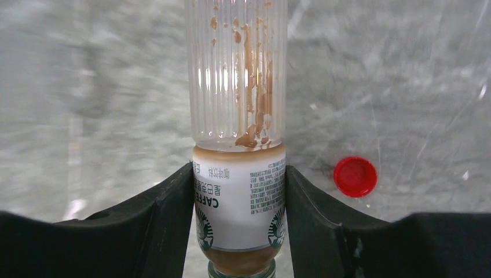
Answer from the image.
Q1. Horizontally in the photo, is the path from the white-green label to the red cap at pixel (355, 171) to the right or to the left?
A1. right

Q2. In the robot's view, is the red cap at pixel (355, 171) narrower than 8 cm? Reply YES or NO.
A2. YES

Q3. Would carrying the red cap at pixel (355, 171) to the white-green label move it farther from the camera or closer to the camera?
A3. closer

